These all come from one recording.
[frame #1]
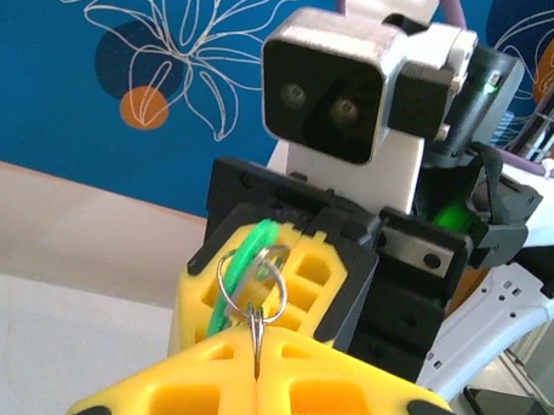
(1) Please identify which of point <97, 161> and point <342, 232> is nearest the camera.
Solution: Point <342, 232>.
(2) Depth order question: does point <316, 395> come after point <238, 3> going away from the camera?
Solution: No.
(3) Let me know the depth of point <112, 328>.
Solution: About 62.1cm.
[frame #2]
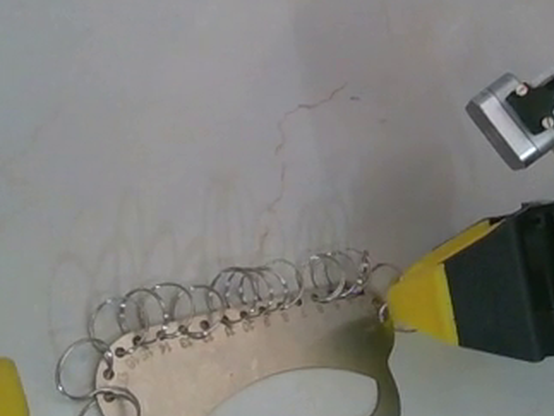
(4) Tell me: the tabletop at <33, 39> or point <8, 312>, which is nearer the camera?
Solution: Point <8, 312>.
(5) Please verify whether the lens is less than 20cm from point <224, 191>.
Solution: No.
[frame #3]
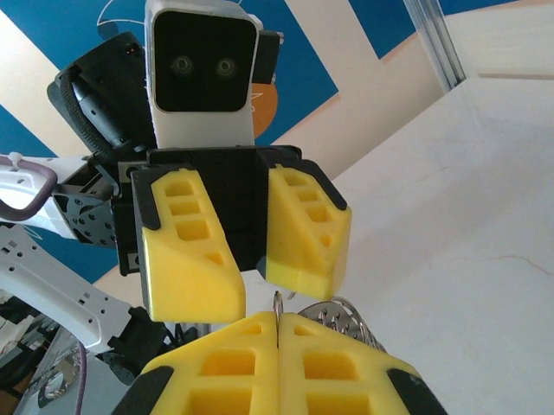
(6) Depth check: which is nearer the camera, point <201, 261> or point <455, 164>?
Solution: Point <201, 261>.
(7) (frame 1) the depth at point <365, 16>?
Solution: About 60.7cm.
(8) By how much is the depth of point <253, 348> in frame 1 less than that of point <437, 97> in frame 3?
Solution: 70.9cm.
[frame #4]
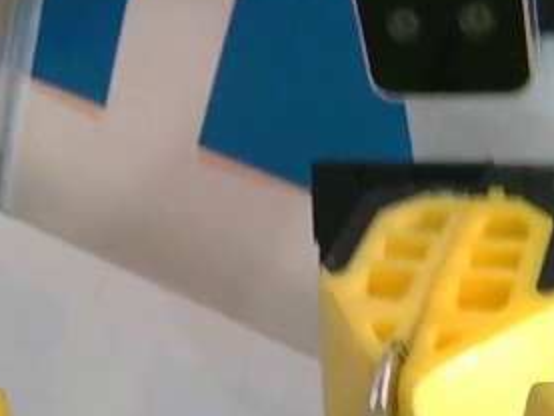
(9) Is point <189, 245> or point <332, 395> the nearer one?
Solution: Point <332, 395>.
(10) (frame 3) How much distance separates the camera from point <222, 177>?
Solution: About 16.5cm.
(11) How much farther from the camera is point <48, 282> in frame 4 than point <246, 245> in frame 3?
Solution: 56.5cm.
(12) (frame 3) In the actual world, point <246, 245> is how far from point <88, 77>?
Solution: About 13.5cm.
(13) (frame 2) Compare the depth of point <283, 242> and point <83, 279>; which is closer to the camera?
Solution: Point <83, 279>.
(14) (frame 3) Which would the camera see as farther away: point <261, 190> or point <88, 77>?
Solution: Point <88, 77>.
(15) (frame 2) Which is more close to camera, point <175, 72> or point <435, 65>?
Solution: Point <175, 72>.
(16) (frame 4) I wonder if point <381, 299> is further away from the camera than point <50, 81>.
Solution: No.
